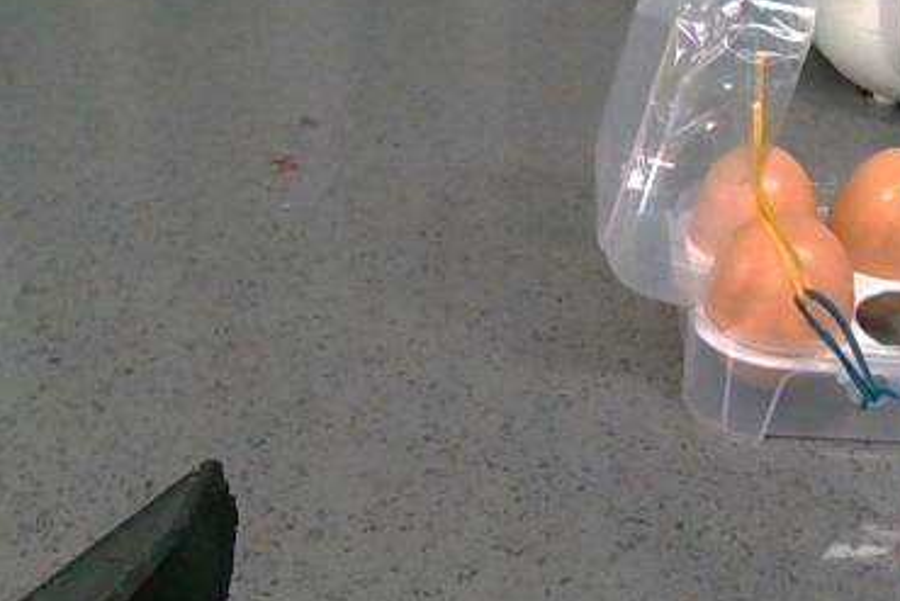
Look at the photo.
Input: In gripper-forward terms, how far away is the egg at 723,205 from the tips? Answer in m. Just the number.
Output: 0.166
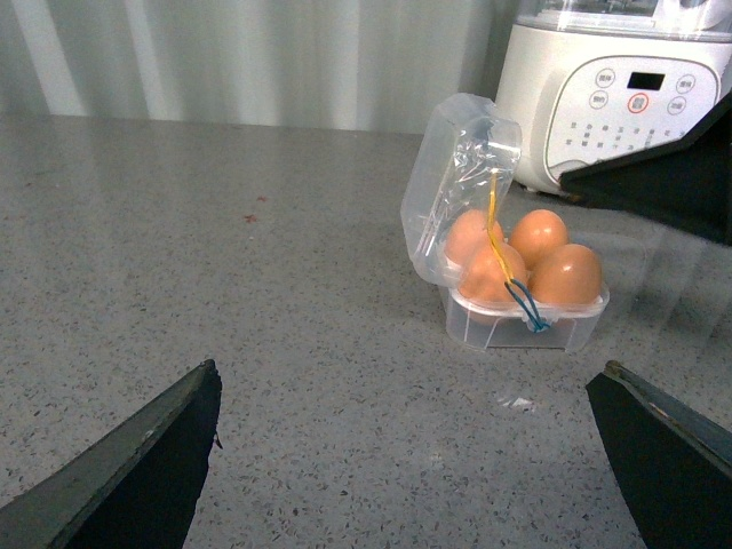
Input: In gripper-forward terms, how far away is the white machine at 606,79 from the tips? Answer in m. Just the number.
Output: 0.375
